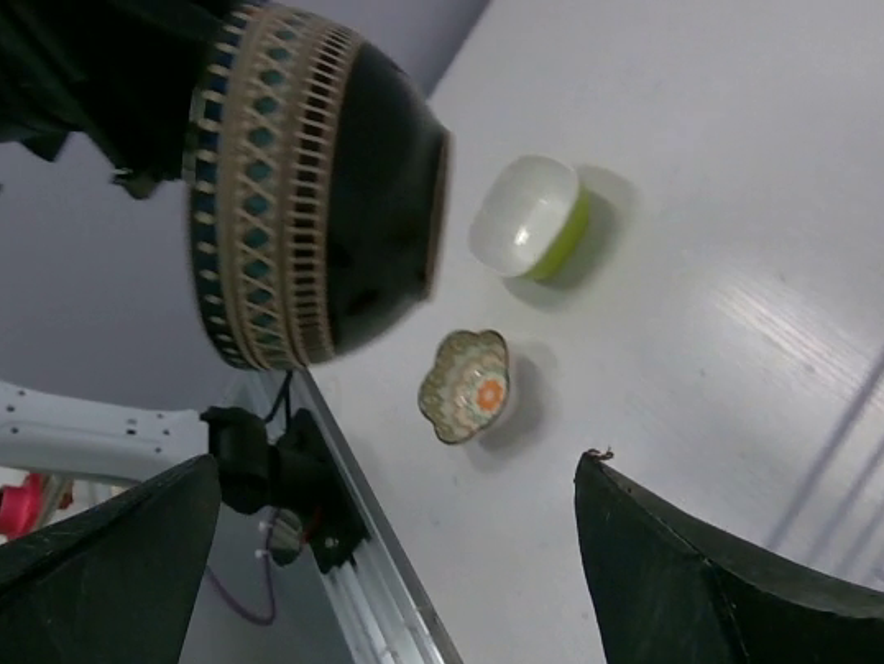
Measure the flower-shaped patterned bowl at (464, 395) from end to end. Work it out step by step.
Physical span ≈ 9.4 cm
Opposite edges: (465, 331), (465, 441)
Span in pixels = 441 − 331 = 110 px
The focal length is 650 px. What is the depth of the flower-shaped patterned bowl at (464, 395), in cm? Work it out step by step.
Depth = focal length × physical span / span in pixels = 650 × 9.4 / 110 = 55.5 cm
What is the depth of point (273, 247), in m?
0.17
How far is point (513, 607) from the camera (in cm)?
48.3
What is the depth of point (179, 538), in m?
0.13
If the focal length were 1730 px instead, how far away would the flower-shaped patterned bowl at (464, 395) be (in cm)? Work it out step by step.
Depth = focal length × physical span / span in pixels = 1730 × 9.4 / 110 = 147.8 cm
